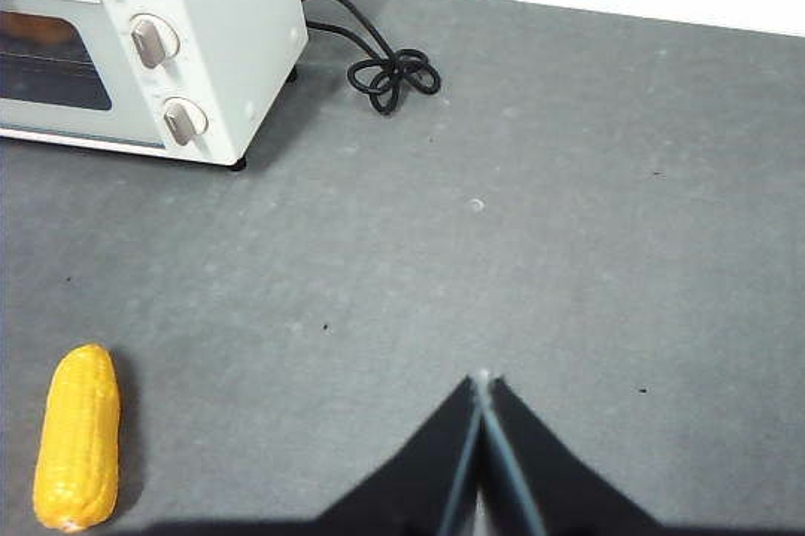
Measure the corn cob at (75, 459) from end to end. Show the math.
Physical size ≈ 12.3 cm
Endpoints: (74, 532), (78, 347)
Size in pixels = √((78 - 74)² + (532 - 347)²) = 185 px
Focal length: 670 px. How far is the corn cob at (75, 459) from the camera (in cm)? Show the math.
Distance from the camera = focal length × physical size / size in pixels = 670 × 12.3 / 185 = 44.5 cm
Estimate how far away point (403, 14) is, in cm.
81.8
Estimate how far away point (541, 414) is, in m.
0.489
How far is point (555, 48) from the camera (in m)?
0.788
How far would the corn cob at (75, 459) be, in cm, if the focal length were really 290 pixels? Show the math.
Distance from the camera = focal length × physical size / size in pixels = 290 × 12.3 / 185 = 19.3 cm
